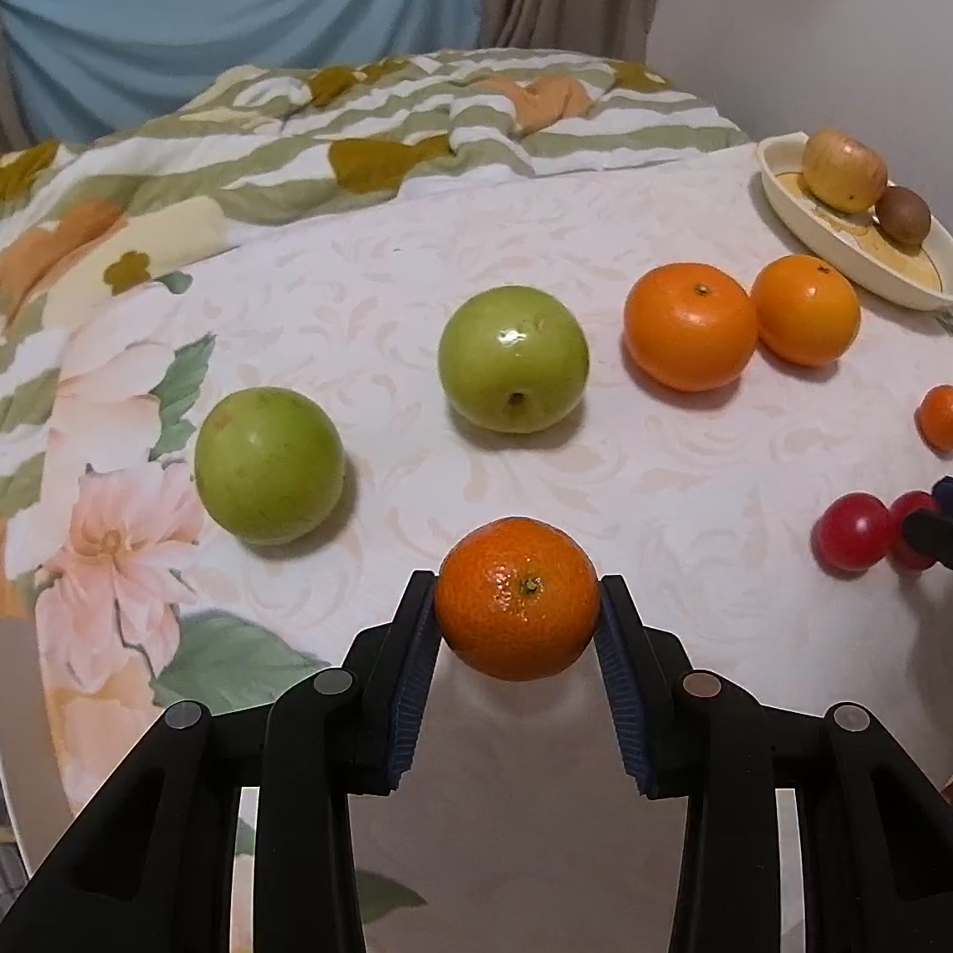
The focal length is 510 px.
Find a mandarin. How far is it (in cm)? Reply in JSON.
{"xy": [518, 608], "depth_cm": 9.6}
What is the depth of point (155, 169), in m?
0.55
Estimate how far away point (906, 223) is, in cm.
28.5
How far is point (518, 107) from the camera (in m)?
0.69
